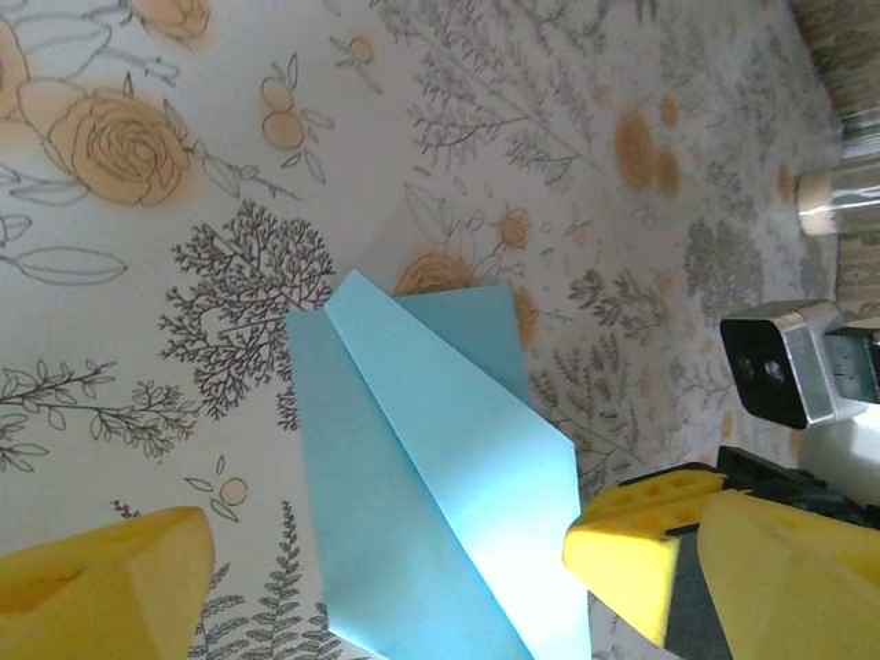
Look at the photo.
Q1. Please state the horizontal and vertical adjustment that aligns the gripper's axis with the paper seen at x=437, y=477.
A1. Go 0.2 in left and 2.2 in down.

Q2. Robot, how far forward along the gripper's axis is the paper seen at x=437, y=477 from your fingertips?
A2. It's 3.0 in.

